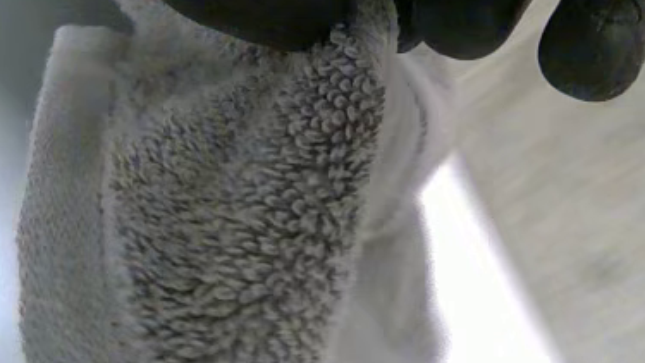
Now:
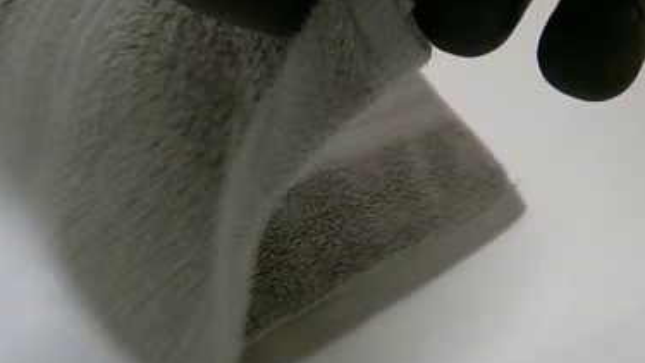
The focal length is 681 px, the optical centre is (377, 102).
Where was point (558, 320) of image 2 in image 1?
out of view
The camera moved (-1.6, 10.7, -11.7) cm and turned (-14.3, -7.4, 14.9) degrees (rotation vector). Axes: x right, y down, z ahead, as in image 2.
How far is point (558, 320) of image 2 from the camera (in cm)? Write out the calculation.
Match in image 1: out of view, so can't triangulate
Depth by eye: about 33.8 cm
